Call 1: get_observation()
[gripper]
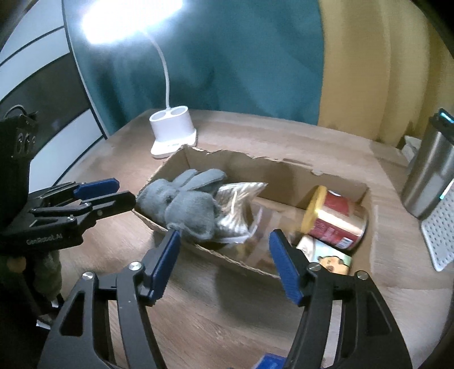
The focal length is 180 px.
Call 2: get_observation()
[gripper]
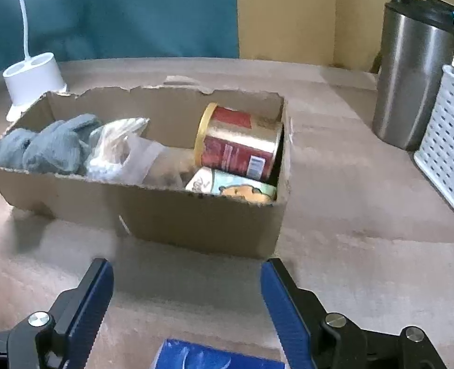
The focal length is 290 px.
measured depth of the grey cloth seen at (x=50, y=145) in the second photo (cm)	19.2
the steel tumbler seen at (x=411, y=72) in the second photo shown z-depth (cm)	23.2
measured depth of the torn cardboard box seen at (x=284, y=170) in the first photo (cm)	19.4
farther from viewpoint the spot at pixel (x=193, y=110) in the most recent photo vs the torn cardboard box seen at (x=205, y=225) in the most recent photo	spot at pixel (x=193, y=110) in the most recent photo
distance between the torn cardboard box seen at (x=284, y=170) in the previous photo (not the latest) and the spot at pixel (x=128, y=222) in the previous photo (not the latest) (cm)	24.4
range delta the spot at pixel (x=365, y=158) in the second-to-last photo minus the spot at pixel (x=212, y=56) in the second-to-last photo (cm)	-7.1
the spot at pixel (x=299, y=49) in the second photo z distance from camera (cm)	43.6
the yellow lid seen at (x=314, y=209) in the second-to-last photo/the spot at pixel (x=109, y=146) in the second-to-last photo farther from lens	spot at pixel (x=109, y=146) in the second-to-last photo
